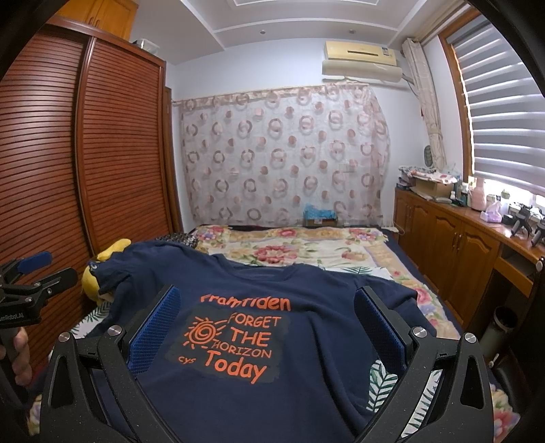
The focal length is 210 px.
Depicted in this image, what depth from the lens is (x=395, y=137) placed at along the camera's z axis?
180.5 cm

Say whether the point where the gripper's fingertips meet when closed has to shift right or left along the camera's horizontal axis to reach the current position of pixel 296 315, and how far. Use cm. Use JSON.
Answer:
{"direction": "right", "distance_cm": 5.2}

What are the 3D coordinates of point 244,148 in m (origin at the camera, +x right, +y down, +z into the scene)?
(-0.235, -0.816, 2.094)

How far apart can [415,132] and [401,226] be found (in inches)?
42.36

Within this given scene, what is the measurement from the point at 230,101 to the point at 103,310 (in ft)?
7.294

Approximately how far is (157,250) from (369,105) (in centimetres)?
226.2

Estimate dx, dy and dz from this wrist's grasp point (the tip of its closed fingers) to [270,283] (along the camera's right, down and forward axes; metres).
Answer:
(0.008, 0.089, 0.327)

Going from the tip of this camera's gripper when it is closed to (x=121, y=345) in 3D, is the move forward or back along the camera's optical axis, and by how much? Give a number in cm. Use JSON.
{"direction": "back", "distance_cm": 7.1}

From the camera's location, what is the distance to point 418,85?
51.86 inches

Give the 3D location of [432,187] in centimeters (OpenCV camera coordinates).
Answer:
(133.0, -31.1, 128.5)

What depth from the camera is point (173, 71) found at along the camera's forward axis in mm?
1919

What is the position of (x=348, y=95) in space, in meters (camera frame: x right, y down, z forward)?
(0.846, -1.348, 1.751)

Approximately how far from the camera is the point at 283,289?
42.9 centimetres

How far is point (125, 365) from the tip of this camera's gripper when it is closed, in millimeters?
96

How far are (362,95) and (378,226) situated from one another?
4.651 feet

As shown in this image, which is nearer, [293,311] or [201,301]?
[293,311]

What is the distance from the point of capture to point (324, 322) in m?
0.321

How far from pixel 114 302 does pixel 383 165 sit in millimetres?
2334

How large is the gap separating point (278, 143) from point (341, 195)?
84.2 cm

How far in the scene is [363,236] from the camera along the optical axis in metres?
1.363

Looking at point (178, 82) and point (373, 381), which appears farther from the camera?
point (178, 82)

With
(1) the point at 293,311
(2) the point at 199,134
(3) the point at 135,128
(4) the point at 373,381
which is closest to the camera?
(4) the point at 373,381

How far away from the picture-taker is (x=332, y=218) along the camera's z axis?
199.4 cm

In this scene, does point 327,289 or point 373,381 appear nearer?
point 373,381

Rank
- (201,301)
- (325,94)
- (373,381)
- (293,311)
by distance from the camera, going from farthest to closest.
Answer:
(325,94) > (201,301) > (293,311) > (373,381)

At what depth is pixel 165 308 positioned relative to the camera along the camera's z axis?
92 mm

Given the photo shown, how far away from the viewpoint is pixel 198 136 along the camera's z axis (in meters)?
2.105
